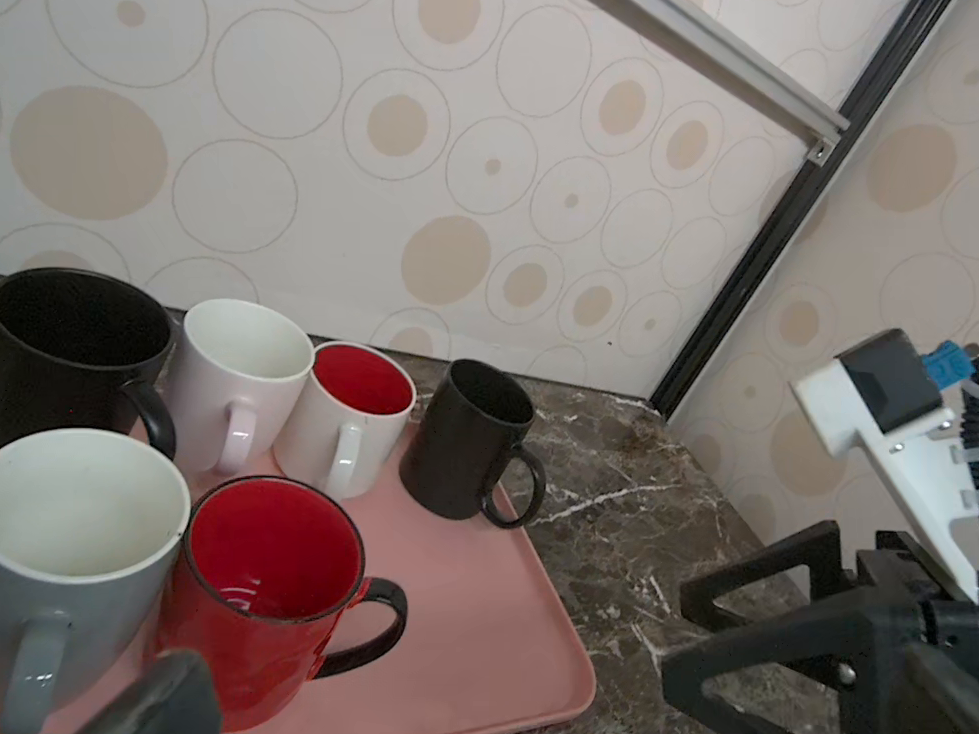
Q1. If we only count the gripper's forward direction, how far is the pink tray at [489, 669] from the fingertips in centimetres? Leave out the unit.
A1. 23.6

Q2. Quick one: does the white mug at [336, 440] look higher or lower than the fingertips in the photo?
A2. higher

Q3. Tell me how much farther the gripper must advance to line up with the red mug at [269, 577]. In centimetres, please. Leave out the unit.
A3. 21.4

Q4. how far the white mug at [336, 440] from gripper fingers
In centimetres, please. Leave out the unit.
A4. 40.0

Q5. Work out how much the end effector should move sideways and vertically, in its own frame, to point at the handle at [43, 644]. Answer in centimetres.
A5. left: 18.2, then down: 12.4

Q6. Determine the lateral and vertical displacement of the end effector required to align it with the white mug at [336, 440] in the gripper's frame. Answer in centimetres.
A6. left: 14.4, then down: 20.0

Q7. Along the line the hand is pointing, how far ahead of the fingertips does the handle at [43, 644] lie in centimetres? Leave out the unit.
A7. 10.4

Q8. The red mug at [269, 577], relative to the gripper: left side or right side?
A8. left

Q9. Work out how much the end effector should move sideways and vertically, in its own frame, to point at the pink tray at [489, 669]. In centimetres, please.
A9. left: 3.7, then down: 31.7

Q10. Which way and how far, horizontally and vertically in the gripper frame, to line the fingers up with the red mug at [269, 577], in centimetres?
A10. left: 15.7, then down: 21.3

